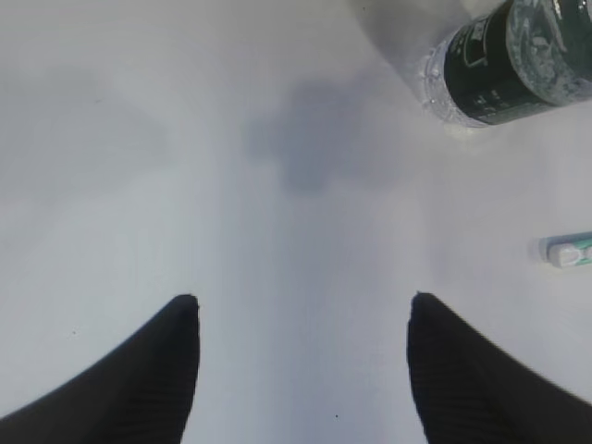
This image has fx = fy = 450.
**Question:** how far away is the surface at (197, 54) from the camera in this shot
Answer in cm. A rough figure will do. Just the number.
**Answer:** 26

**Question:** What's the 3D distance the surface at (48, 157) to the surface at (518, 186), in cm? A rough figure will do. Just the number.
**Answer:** 28

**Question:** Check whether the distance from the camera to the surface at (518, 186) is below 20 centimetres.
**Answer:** nope

